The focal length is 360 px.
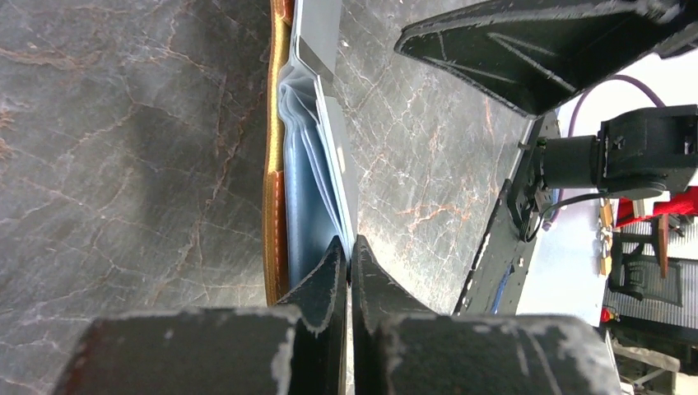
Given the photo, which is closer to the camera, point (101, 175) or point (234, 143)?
point (101, 175)

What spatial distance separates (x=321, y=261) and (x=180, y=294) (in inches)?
2.69

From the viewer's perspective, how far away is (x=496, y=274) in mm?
367

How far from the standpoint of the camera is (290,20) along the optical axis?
0.362 feet

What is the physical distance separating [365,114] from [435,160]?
0.09 metres

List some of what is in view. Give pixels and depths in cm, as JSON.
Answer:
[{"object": "card holder", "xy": [272, 197], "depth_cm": 10.7}]

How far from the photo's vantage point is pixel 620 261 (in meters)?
3.27

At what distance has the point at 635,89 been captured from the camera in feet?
2.03

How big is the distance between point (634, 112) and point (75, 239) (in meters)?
0.46

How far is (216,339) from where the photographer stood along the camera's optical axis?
0.105 ft

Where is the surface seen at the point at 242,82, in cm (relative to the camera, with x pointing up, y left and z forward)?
(5.2, 5.1, 16.0)

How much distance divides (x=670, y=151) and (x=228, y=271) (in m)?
0.40

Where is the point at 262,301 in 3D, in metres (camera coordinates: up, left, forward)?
(-0.049, 0.044, 0.169)

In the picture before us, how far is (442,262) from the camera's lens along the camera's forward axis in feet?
0.95

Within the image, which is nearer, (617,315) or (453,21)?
(453,21)

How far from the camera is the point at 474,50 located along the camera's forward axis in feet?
0.49

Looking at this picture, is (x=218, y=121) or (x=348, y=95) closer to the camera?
(x=218, y=121)

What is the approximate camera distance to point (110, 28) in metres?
0.12
